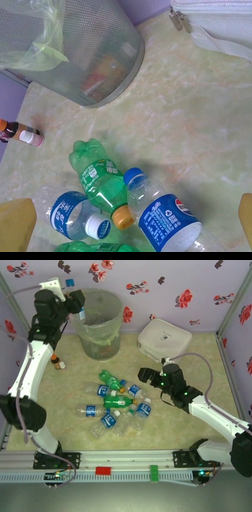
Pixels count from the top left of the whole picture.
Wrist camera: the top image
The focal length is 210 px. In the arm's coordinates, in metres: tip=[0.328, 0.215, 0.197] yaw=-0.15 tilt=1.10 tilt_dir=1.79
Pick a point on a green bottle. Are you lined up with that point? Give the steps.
Green bottle: pixel (97, 181)
Going straight down, the gripper lands at: (233, 230)
Gap right in the image: about -0.147 m
Gap up in the image: about 0.066 m
Image right, in the arm's axes = (cos(yaw), sin(yaw)) = (cos(-0.15), sin(-0.15)) = (0.989, -0.149)
Image up, in the arm's axes = (-sin(yaw), cos(yaw)) = (0.149, 0.989)
Move = gap right * image right + gap up * image up = -0.147 * (0.989, -0.149) + 0.066 * (0.149, 0.989) = (-0.136, 0.087) m
Goal = tip + move = (0.328, 0.215) + (-0.136, 0.087) = (0.192, 0.302) m
Distance to move = sqrt((-0.136)^2 + 0.087^2) = 0.161 m
Lined up (within 0.02 m)? 0.161 >= 0.02, so no
